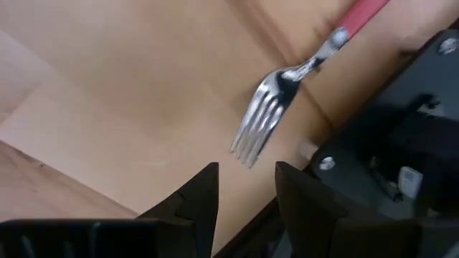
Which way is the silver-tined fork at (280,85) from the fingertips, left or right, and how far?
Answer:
Should be 2.2 centimetres right.
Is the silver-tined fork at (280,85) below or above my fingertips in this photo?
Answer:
In the photo, the silver-tined fork at (280,85) is above the fingertips.
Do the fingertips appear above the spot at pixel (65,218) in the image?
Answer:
Yes.
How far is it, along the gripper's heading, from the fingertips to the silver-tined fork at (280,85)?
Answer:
5.0 centimetres or so.
